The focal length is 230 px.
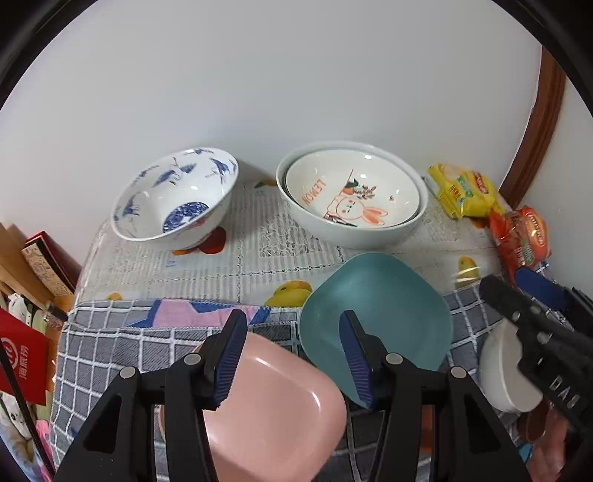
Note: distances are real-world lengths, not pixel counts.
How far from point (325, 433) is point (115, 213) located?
1.100 ft

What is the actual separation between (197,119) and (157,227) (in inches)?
6.80

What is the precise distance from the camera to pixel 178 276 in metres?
0.264

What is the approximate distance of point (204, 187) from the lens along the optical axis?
0.321 m

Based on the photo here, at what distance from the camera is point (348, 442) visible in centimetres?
15.4

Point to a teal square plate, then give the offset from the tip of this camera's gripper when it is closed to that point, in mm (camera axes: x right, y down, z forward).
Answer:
[386, 308], offset (101, 20, 99)

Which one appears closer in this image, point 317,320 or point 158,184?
point 317,320

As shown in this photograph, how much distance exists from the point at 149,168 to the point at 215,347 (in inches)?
12.77

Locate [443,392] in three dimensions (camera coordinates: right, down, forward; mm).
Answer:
(54, 49, 59)

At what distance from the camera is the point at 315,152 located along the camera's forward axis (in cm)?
32.0

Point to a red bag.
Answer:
(22, 356)

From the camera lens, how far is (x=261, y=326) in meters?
0.217

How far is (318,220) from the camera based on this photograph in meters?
0.221

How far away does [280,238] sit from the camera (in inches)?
11.60

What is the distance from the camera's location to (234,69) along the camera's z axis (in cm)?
22.3

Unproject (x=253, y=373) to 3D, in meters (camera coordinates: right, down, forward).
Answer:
(-0.033, 0.097, 0.173)

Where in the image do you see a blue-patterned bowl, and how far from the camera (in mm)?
(174, 200), 317 mm

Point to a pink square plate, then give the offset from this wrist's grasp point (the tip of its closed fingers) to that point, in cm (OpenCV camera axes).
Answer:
[274, 412], offset (-1.5, 9.5, 3.0)

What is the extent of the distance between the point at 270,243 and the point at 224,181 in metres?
0.112

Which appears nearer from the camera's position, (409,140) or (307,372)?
(307,372)

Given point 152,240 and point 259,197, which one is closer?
point 152,240
